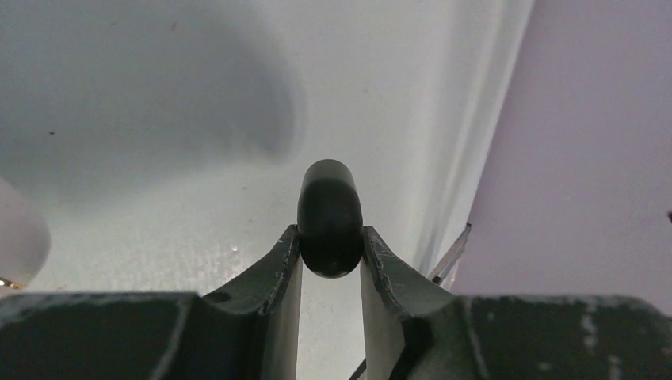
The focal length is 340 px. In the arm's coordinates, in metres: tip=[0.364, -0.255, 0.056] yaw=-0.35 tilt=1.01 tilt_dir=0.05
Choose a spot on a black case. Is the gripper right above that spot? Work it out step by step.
Black case: pixel (330, 198)
Where the gripper would land: (260, 202)
Offset right in the image ≈ -0.013 m, after correcting for the viewing angle (in raw pixels, the point is right of the landing spot)
Offset up in the image ≈ 0.027 m
Image right, in the arm's axes = (cos(yaw), sin(yaw)) = (cos(-0.35), sin(-0.35)) = (0.939, -0.343)
Image up, in the arm's axes = (-sin(yaw), cos(yaw)) = (0.343, 0.939)
Move = offset right × image right + offset up × image up = -0.013 × (0.939, -0.343) + 0.027 × (0.343, 0.939) = (-0.003, 0.030) m
Goal = tip + move = (0.364, -0.255) + (-0.003, 0.030) = (0.361, -0.225) m
Length of the move = √((-0.003)² + 0.030²) = 0.030 m
Lined up (within 0.02 m)? 0.030 ≥ 0.02, so no
